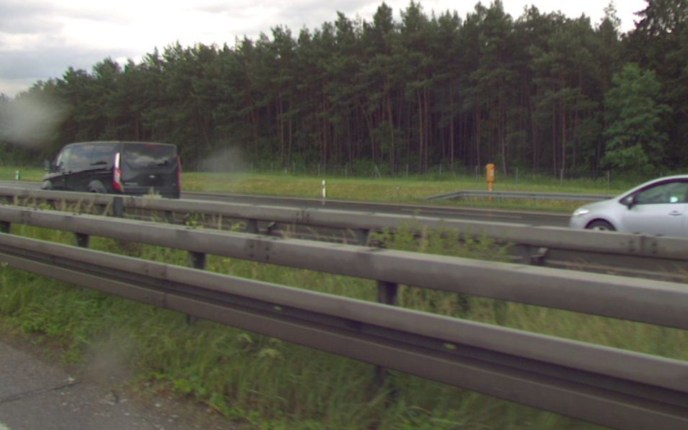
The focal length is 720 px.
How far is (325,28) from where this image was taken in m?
69.8

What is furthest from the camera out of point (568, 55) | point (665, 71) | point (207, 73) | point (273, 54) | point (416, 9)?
point (207, 73)

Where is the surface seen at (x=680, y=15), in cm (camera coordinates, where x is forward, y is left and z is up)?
(4916, -2439, 1396)

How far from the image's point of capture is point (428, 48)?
59063 millimetres

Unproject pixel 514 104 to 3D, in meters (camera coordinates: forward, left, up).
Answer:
(54.91, -13.31, 8.38)

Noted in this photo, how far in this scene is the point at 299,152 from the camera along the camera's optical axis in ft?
231

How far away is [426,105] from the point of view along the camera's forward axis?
6138 cm

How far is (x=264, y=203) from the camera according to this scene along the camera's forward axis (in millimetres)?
8704

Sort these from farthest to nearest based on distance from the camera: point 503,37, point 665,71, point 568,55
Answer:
1. point 665,71
2. point 503,37
3. point 568,55

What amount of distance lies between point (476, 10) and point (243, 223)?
174 feet

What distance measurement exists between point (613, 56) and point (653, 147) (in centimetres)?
1300

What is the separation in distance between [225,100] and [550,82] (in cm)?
4016

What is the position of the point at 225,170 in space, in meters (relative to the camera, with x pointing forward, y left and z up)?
(16.71, 2.65, 1.00)

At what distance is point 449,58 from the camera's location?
189 feet

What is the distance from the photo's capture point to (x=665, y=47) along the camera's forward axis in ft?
183

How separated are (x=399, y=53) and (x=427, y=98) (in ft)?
16.9

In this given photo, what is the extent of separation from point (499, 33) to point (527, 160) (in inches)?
491

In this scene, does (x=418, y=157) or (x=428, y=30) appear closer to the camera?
(x=428, y=30)

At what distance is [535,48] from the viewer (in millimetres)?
53106

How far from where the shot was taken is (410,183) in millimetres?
58056

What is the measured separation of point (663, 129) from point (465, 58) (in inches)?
636

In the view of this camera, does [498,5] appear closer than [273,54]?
Yes

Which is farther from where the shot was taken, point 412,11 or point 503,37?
point 412,11
